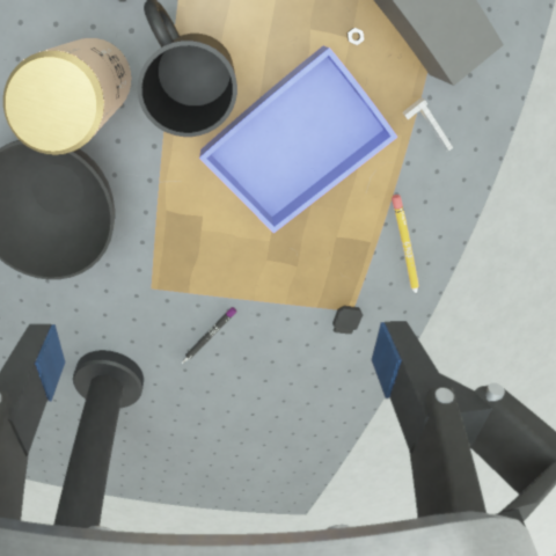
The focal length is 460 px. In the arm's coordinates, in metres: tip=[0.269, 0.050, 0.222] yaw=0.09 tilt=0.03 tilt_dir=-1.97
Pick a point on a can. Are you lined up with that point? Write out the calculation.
Can: at (65, 94)
Where the gripper would land: (220, 104)
Error right in the picture ≈ -0.101 m
Error up in the picture ≈ 0.035 m
Picture right, in the arm's axes = (cos(yaw), sin(yaw)) = (cos(0.09), sin(0.09)) = (0.996, 0.090)
Picture up, in the arm's axes = (-sin(yaw), cos(yaw)) = (-0.090, 0.996)
Move = error right × picture right + error up × picture up = -0.101 × (0.996, 0.090) + 0.035 × (-0.090, 0.996) = (-0.104, 0.026) m
New position = tip + move = (0.269, 0.050) + (-0.104, 0.026) = (0.165, 0.076) m
Distance to move = √((-0.104)² + 0.026²) = 0.107 m
Lined up (within 0.02 m)? 0.107 ≥ 0.02, so no
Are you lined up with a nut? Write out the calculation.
Nut: at (359, 38)
Where the gripper would land: (220, 104)
Error right in the picture ≈ 0.118 m
Error up in the picture ≈ 0.066 m
Picture right, in the arm's axes = (cos(yaw), sin(yaw)) = (cos(0.09), sin(0.09)) = (0.996, 0.090)
Picture up, in the arm's axes = (-sin(yaw), cos(yaw)) = (-0.090, 0.996)
Move = error right × picture right + error up × picture up = 0.118 × (0.996, 0.090) + 0.066 × (-0.090, 0.996) = (0.112, 0.076) m
New position = tip + move = (0.269, 0.050) + (0.112, 0.076) = (0.381, 0.126) m
Distance to move = √(0.112² + 0.076²) = 0.135 m
Lined up (within 0.02 m)? 0.135 ≥ 0.02, so no
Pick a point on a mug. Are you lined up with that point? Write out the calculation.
Mug: at (185, 79)
Where the gripper would land: (220, 104)
Error right in the picture ≈ -0.030 m
Error up in the picture ≈ 0.025 m
Picture right, in the arm's axes = (cos(yaw), sin(yaw)) = (cos(0.09), sin(0.09)) = (0.996, 0.090)
Picture up, in the arm's axes = (-sin(yaw), cos(yaw)) = (-0.090, 0.996)
Move = error right × picture right + error up × picture up = -0.030 × (0.996, 0.090) + 0.025 × (-0.090, 0.996) = (-0.032, 0.022) m
New position = tip + move = (0.269, 0.050) + (-0.032, 0.022) = (0.237, 0.072) m
Distance to move = √((-0.032)² + 0.022²) = 0.039 m
Lined up (within 0.02 m)? 0.039 ≥ 0.02, so no
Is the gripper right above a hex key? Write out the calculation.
Hex key: at (430, 119)
Where the gripper would land: (220, 104)
Error right in the picture ≈ 0.194 m
Error up in the picture ≈ -0.001 m
Picture right, in the arm's axes = (cos(yaw), sin(yaw)) = (cos(0.09), sin(0.09)) = (0.996, 0.090)
Picture up, in the arm's axes = (-sin(yaw), cos(yaw)) = (-0.090, 0.996)
Move = error right × picture right + error up × picture up = 0.194 × (0.996, 0.090) + (-0.001) × (-0.090, 0.996) = (0.193, 0.016) m
New position = tip + move = (0.269, 0.050) + (0.193, 0.016) = (0.462, 0.066) m
Distance to move = √(0.193² + 0.016²) = 0.194 m
Lined up (within 0.02 m)? 0.194 ≥ 0.02, so no
